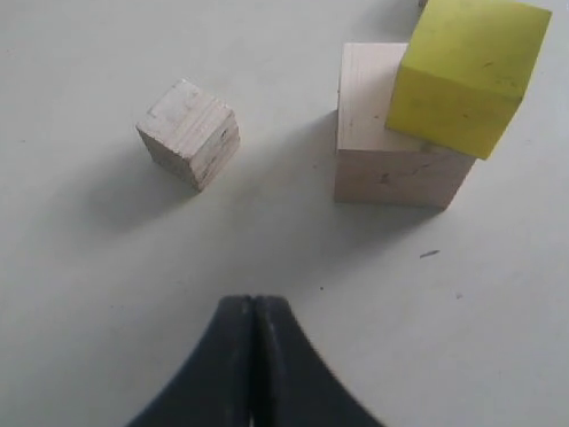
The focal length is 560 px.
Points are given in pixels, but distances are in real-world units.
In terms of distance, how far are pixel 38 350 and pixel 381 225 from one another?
0.246 m

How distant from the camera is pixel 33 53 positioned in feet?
1.545

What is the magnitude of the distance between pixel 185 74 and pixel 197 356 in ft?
1.299

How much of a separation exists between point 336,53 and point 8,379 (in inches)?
13.30

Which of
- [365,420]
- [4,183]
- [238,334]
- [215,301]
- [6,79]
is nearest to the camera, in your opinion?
[365,420]

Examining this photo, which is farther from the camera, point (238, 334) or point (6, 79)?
point (6, 79)

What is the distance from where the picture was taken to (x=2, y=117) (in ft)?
1.465

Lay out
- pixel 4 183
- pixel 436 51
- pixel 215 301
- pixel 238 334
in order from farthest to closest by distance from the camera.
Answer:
1. pixel 4 183
2. pixel 215 301
3. pixel 436 51
4. pixel 238 334

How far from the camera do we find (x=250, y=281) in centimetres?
38.6

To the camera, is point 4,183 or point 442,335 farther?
point 4,183

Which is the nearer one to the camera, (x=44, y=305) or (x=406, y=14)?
(x=44, y=305)

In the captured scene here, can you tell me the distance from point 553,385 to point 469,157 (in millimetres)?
146

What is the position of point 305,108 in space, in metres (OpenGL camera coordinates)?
(0.017, 0.082, -0.438)

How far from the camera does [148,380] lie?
0.364 m

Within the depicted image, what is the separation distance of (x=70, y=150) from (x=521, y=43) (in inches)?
12.66

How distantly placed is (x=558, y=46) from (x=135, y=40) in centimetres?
33.9

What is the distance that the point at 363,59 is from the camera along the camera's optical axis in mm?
360

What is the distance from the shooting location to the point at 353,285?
383 millimetres

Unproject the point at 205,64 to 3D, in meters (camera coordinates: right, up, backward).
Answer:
(-0.065, 0.123, -0.458)

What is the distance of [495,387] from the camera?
35.6 cm

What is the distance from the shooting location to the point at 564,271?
381 mm

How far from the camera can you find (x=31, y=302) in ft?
1.268

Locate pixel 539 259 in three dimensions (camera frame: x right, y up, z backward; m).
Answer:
(0.166, -0.030, -0.385)
